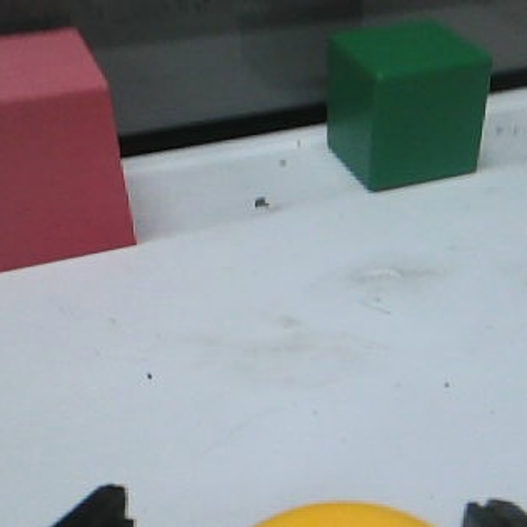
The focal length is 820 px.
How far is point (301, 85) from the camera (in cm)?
36.6
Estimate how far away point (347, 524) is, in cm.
10.3
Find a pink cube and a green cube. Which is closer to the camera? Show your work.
Pink cube: at (12, 112), depth ≈ 25.3 cm
Green cube: at (407, 82), depth ≈ 30.3 cm
Depths: 25.3 < 30.3
Answer: pink cube
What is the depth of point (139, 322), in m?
0.26
